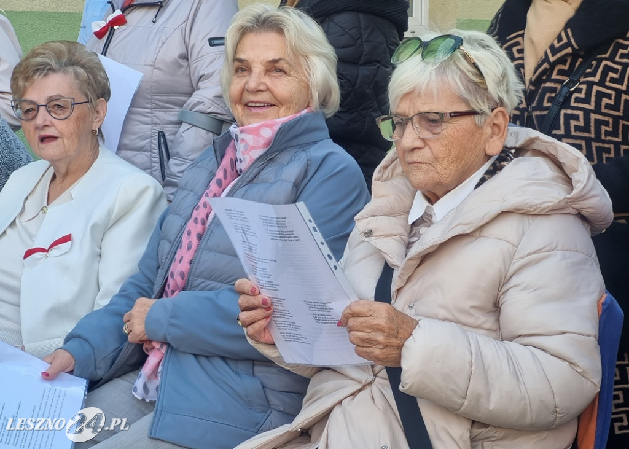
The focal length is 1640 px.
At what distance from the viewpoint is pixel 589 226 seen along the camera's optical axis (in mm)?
4473

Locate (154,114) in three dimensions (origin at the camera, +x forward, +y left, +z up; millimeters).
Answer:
(7645, 747, 513)

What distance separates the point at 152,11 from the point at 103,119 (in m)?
0.73

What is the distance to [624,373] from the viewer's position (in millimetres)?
5410

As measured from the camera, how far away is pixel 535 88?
19.6 ft

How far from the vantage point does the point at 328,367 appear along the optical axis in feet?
16.0

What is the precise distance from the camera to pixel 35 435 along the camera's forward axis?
5422mm

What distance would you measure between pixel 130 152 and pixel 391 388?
3648mm

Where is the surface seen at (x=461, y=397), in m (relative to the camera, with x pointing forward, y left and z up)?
(3.92, -0.35, -0.41)

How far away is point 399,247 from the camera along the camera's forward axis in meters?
4.80

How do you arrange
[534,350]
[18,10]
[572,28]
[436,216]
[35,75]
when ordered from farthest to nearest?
[18,10], [35,75], [572,28], [436,216], [534,350]

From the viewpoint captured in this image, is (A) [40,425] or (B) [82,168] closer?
(A) [40,425]

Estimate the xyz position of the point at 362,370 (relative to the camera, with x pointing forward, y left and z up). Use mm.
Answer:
(4629, -136, -413)

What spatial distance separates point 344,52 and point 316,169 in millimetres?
1333

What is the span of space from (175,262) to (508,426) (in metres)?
2.25

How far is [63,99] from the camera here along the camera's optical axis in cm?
711

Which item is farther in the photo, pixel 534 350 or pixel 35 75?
pixel 35 75

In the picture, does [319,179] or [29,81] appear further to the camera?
[29,81]

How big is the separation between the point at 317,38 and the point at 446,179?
1.67m

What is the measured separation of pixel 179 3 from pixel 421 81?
10.5 ft

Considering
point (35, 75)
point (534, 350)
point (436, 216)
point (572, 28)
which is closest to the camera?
point (534, 350)

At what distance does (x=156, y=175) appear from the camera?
7672mm

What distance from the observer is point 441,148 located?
15.5 feet
